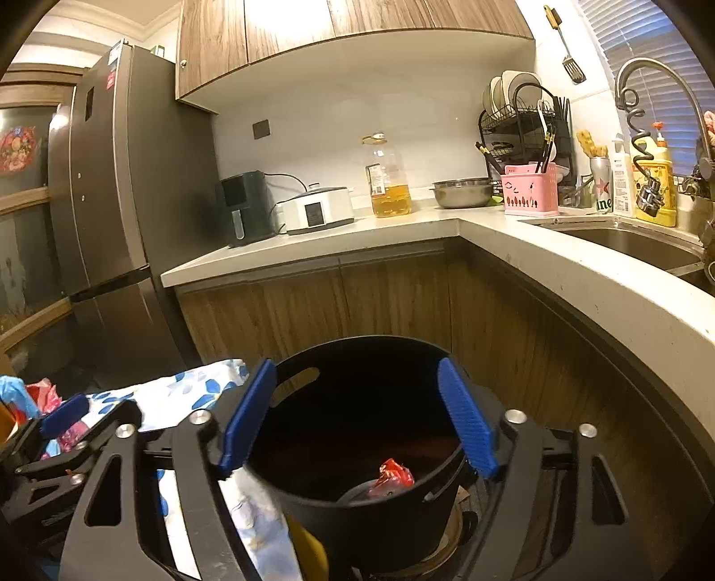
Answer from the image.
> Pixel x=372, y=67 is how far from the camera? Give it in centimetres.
I'd say 98.4 cm.
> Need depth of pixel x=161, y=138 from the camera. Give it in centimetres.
Estimated at 76.2 cm.
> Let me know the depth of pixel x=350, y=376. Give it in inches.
It's roughly 13.7 in from the lens.
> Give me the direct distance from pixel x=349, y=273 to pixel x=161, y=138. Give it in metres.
Just about 0.938 m.
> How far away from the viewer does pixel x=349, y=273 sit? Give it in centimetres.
About 77.2 cm from the camera.
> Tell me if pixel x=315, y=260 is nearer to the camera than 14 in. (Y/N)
N.
